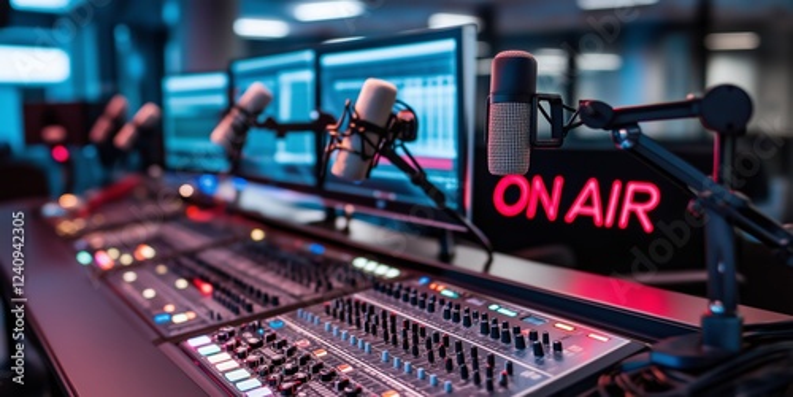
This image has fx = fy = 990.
From the lens, the computer monitor seen at (433, 104) is about one hundred seventy-nine centimetres away.
The glowing red light seen at (581, 202) lies at roughly one hundred ninety-six centimetres from the camera.
The real-world distance between the glowing red light seen at (581, 202) and the computer monitor seen at (433, 104) is approximately thirty-nine centimetres.
Between point (455, 119) and the microphone stand seen at (409, 170), the distance is twelve centimetres.
Measured point to point, point (298, 78) and the microphone seen at (511, 111) are ninety-two centimetres apart.
In this image, the depth of the microphone stand seen at (409, 170) is roughly one hundred seventy-six centimetres.
Relative to the camera, the microphone seen at (511, 111) sits at a depth of one hundred thirty-three centimetres.
